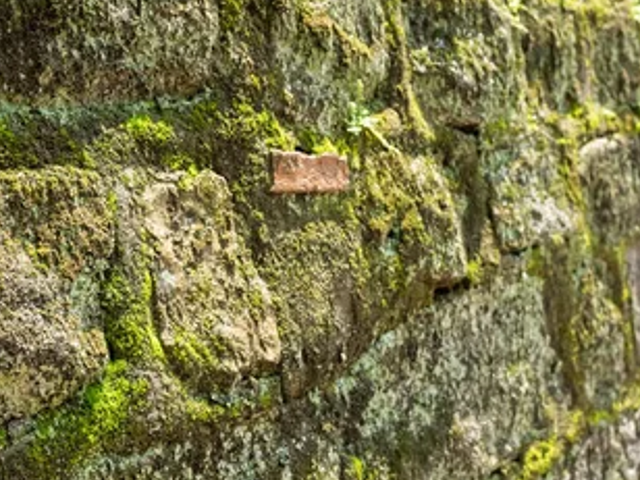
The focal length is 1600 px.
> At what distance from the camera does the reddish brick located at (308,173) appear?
7.5ft
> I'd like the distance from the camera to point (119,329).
6.5ft
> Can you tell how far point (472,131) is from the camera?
8.9ft
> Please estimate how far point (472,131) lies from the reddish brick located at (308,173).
1.7ft
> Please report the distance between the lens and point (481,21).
9.0ft
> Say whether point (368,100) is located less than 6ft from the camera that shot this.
nope
